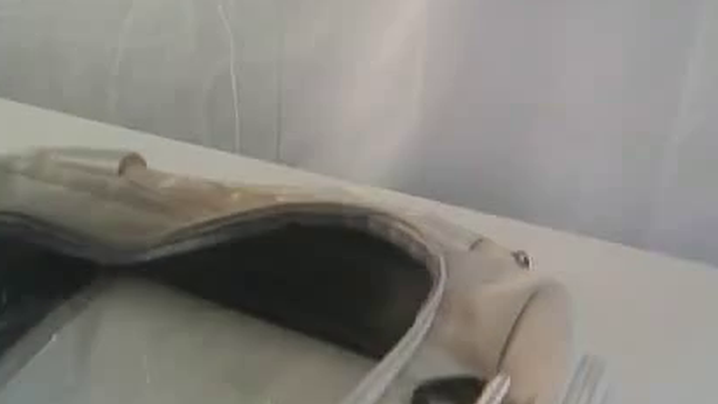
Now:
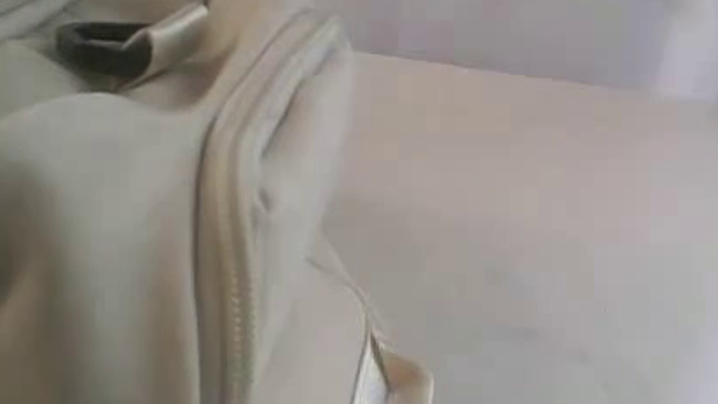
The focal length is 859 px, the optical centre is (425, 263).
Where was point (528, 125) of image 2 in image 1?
out of view
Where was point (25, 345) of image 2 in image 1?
out of view
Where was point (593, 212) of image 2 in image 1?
out of view
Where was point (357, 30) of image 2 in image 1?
[611, 215]
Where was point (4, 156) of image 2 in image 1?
out of view
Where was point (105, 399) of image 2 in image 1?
out of view
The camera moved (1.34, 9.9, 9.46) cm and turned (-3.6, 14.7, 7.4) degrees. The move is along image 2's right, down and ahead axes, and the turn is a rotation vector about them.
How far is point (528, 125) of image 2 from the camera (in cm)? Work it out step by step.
Same point in image 1: out of view, so can't triangulate
Depth by eye ≈ 64.9 cm
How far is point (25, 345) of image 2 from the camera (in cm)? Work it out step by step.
Same point in image 1: out of view, so can't triangulate
Depth by eye ≈ 13.9 cm
